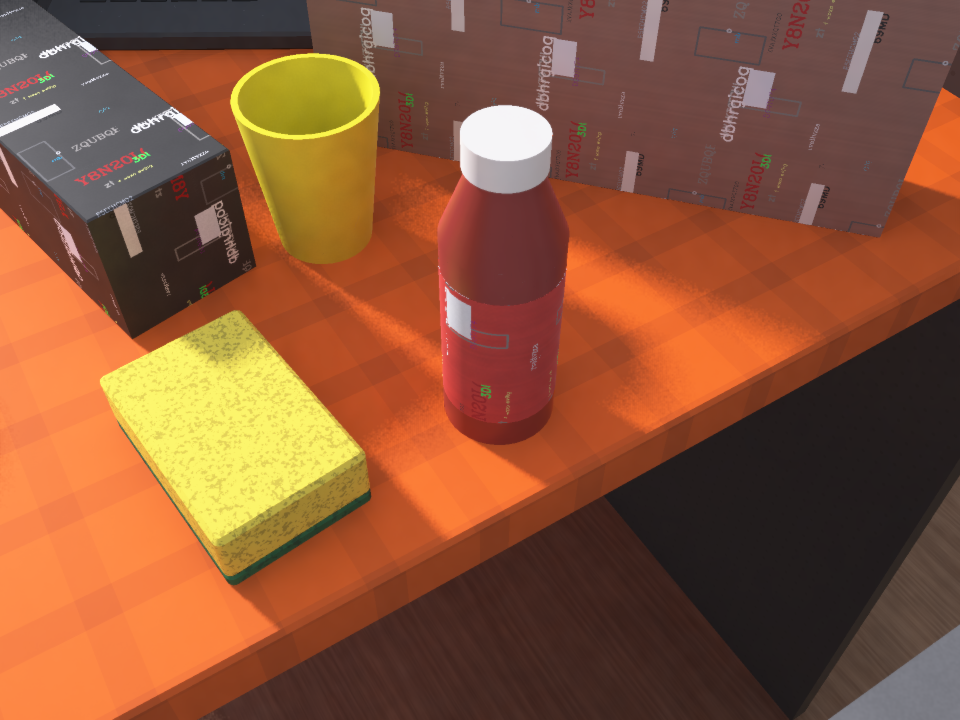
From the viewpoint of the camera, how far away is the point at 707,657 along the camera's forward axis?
1.105m

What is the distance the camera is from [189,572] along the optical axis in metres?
0.370

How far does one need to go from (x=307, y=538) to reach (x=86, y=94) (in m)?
0.234

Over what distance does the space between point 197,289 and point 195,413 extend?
3.82 inches

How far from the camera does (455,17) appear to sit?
469 mm

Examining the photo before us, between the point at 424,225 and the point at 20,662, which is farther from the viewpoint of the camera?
the point at 424,225

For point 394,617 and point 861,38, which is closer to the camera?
point 861,38

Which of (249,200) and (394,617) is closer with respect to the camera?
(249,200)

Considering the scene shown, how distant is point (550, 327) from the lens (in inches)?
14.47

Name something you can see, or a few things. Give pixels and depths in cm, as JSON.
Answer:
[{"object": "cup", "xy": [318, 167], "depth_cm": 42.7}, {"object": "bottle", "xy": [502, 278], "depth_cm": 33.7}]

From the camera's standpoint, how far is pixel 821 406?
2.618 feet

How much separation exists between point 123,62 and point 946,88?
19.32 inches

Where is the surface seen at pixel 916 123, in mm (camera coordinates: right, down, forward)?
(197, -106, 443)

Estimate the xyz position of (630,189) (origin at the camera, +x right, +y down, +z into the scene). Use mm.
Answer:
(79, -89, 514)

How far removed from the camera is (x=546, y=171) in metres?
0.323

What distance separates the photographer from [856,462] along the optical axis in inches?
31.03

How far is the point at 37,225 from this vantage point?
46.3 cm

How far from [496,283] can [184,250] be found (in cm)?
17.2
